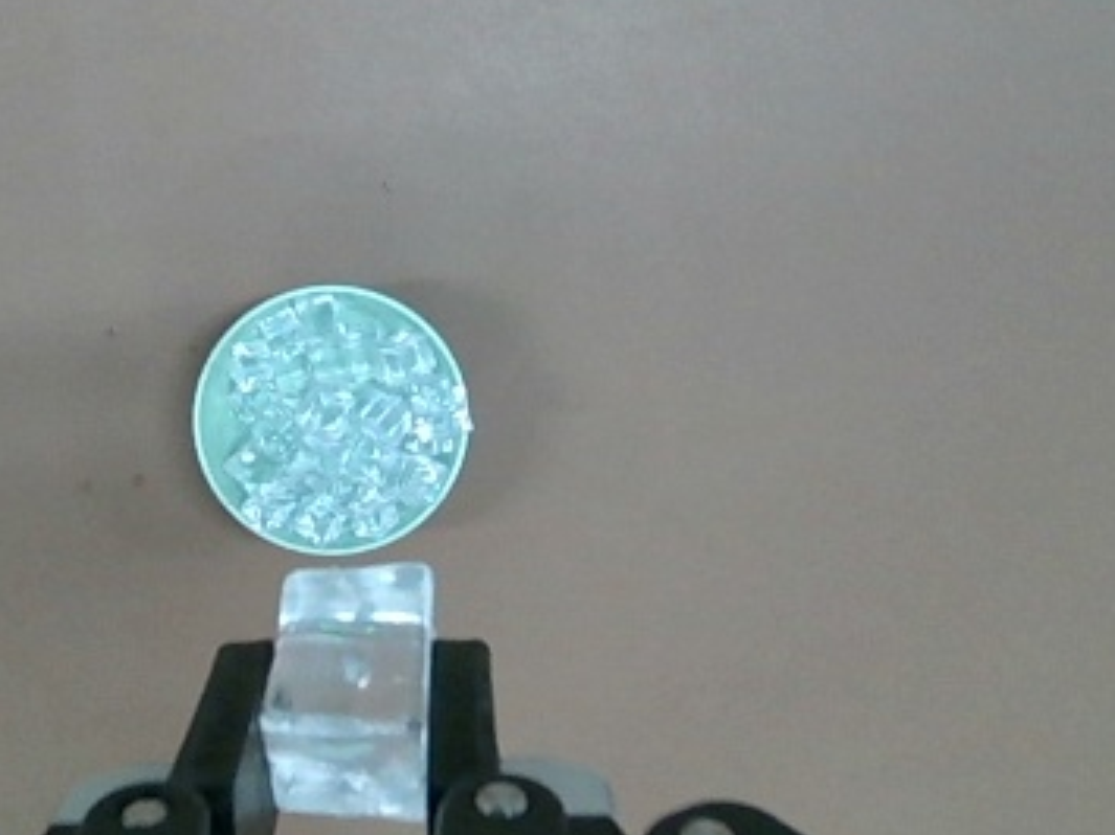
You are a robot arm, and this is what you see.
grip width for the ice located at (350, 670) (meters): 0.019
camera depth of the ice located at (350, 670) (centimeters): 14.7
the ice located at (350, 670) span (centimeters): 3.3
